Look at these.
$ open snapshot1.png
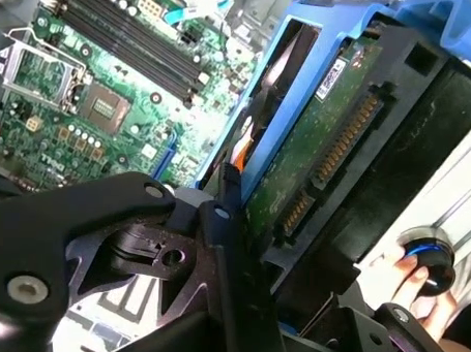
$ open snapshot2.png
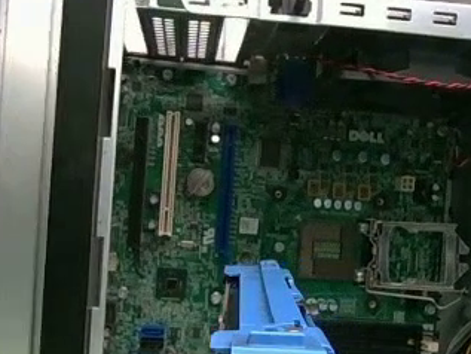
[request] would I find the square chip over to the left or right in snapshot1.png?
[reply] left
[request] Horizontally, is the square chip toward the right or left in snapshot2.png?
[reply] right
